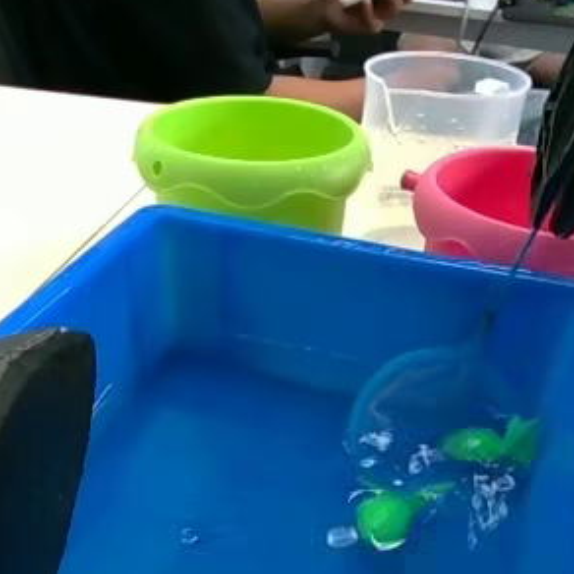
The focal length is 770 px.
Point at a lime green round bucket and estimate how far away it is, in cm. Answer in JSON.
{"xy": [286, 179], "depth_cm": 33.2}
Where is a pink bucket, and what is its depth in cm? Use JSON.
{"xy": [457, 219], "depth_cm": 28.9}
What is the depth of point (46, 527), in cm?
7.8
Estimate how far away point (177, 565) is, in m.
0.248
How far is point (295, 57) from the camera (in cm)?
120.2
